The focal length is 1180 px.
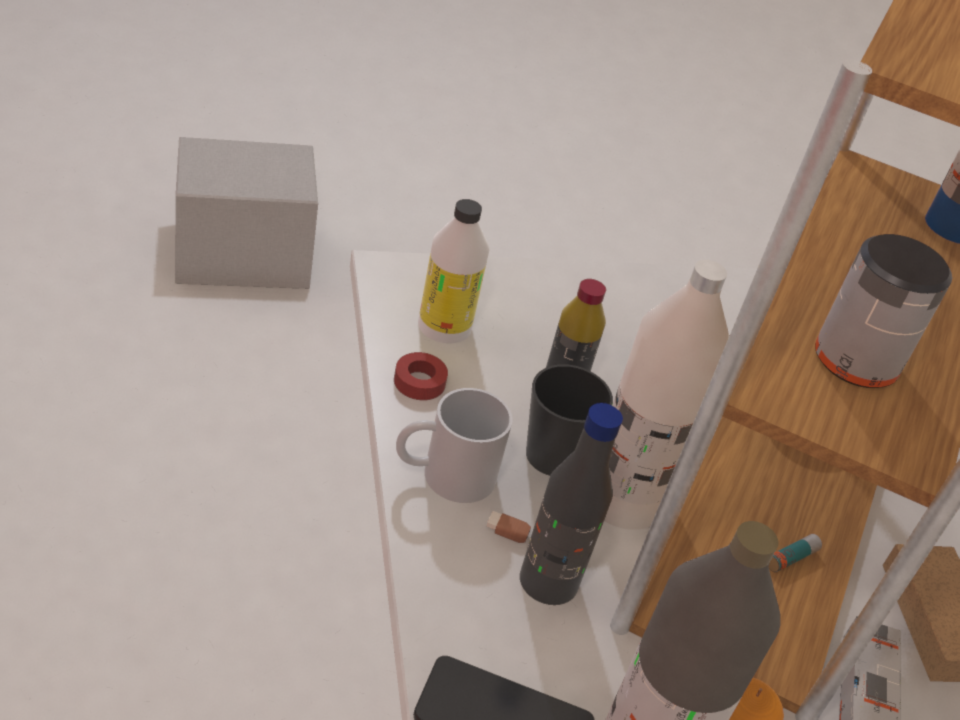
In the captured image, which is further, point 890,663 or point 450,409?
point 450,409

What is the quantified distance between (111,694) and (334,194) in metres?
1.424

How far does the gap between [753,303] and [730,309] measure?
703 mm

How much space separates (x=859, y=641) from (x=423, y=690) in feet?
1.238

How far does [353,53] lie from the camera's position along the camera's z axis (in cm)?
341.4

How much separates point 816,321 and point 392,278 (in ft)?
1.973

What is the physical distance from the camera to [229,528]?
6.804 feet

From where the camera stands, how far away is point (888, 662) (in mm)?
1119

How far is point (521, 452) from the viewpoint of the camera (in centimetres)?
129.4

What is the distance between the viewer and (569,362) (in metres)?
1.336

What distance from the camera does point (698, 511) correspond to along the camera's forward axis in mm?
1255

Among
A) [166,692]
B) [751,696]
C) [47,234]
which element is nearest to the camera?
[751,696]

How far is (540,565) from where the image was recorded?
111.8 centimetres

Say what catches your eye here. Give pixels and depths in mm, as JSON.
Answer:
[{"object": "cup", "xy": [564, 400], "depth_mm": 1289}, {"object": "battery", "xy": [795, 552], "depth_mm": 1211}]

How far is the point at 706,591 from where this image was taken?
851 mm

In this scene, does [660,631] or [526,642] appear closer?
[660,631]

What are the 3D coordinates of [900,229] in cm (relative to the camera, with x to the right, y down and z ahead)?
(42.0, -13.0, 118.2)

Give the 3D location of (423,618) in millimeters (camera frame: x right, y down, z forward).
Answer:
(-53, 242, 1110)
